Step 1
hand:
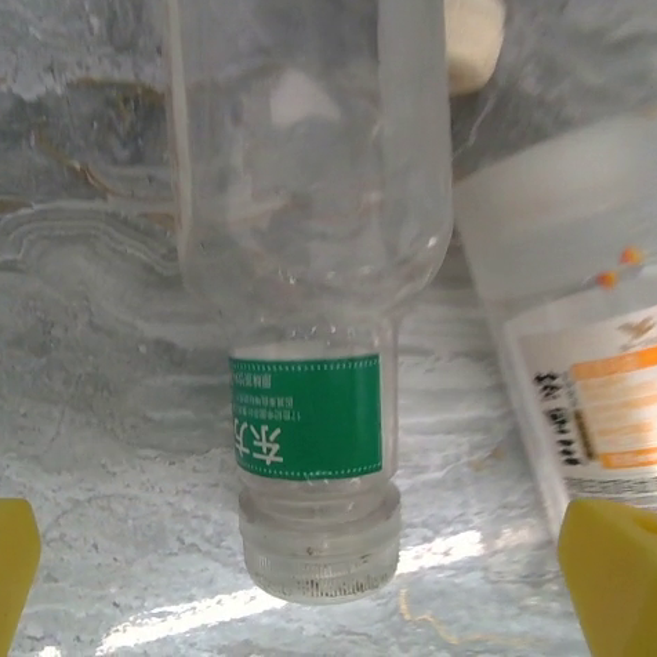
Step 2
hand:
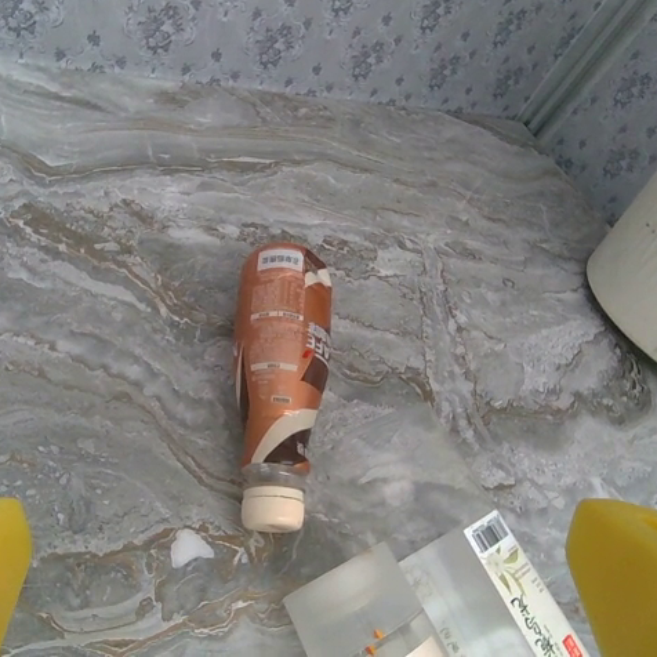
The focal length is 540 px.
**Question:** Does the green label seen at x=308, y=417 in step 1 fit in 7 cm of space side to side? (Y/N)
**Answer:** Y

